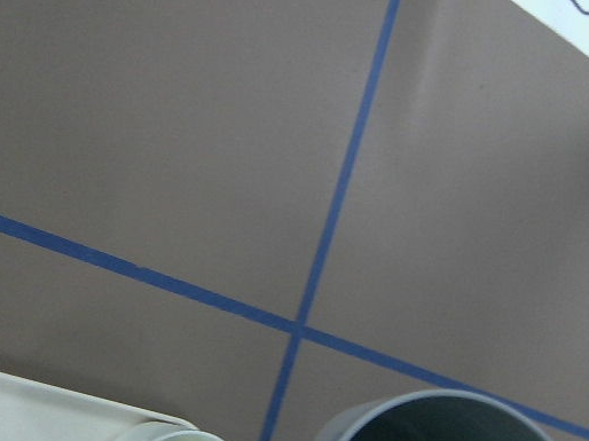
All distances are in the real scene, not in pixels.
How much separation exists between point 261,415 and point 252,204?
6.18 inches

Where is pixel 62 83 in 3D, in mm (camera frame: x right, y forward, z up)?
(-157, 357, 93)

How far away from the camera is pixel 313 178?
1.434 feet

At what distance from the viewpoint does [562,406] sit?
1.741 feet

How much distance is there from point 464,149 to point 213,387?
1.059 feet

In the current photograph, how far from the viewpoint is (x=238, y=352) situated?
1.267ft

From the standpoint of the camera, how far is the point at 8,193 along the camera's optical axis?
1.088 feet

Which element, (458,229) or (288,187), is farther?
(458,229)

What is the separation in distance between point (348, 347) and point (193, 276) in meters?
0.141

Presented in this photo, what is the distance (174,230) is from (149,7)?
167 mm

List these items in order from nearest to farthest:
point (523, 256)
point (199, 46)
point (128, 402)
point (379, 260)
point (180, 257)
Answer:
point (128, 402) → point (180, 257) → point (199, 46) → point (379, 260) → point (523, 256)

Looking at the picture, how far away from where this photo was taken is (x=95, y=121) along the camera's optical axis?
0.363 m

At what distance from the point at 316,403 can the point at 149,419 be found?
0.428 feet

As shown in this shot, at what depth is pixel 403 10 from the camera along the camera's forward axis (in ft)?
1.669

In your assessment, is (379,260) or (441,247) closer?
(379,260)

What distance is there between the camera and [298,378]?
40.5cm

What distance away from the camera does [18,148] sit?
1.110 ft

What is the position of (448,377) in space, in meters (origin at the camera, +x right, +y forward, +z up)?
(0.135, 0.472, -0.138)

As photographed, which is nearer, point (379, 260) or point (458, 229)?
point (379, 260)

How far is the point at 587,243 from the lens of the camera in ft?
1.908

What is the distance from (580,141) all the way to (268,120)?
0.377 metres

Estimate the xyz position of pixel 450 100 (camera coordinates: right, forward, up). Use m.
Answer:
(0.149, 0.519, 0.115)

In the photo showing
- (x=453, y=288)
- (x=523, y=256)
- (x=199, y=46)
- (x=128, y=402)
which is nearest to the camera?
(x=128, y=402)
